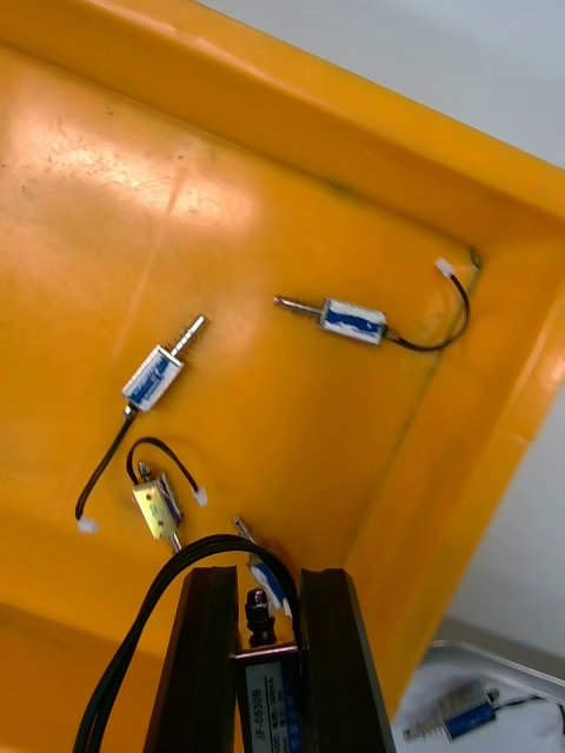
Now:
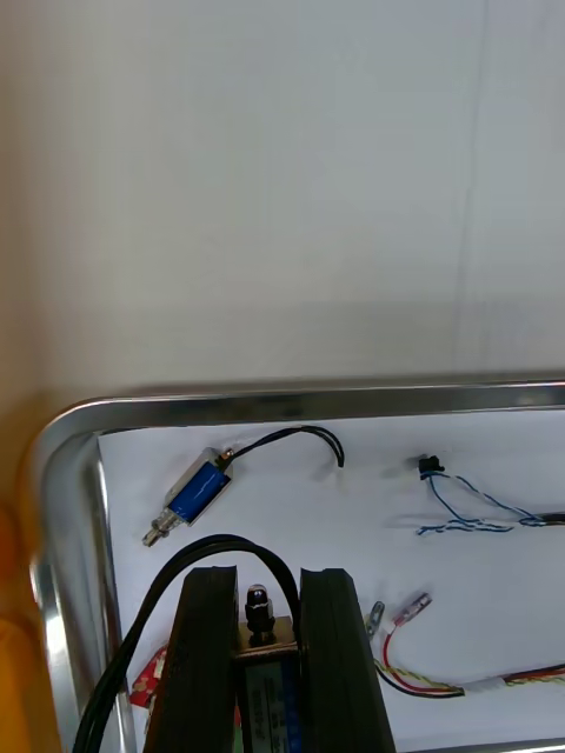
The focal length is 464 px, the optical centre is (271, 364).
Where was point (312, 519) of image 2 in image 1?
out of view
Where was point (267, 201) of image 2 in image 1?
out of view
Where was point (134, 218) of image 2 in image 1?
[510, 513]
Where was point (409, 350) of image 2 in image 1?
out of view
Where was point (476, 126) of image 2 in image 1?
out of view
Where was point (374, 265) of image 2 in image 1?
out of view
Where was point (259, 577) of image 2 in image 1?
out of view
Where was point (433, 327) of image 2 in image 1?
out of view
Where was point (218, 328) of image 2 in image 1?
[525, 601]
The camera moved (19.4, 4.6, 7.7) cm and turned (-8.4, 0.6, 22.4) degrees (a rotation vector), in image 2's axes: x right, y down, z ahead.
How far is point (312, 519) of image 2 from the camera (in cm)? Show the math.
In image 1: out of view, so can't triangulate
Depth by eye ≈ 22.0 cm
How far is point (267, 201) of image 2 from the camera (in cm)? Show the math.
In image 1: out of view, so can't triangulate
Depth by eye ≈ 18.3 cm
